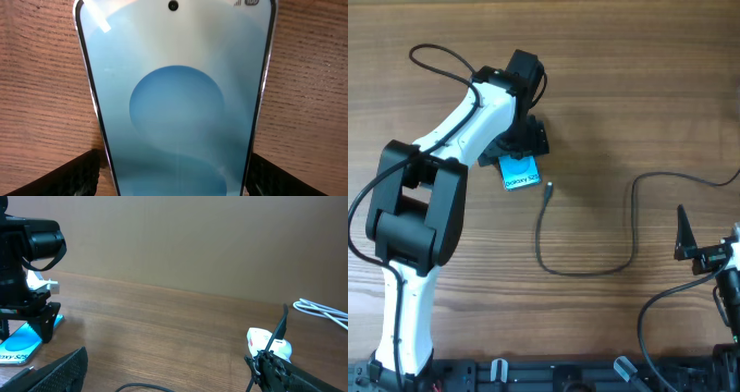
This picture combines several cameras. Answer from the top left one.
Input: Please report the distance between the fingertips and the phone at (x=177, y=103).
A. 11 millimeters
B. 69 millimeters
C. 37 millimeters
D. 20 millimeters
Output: C
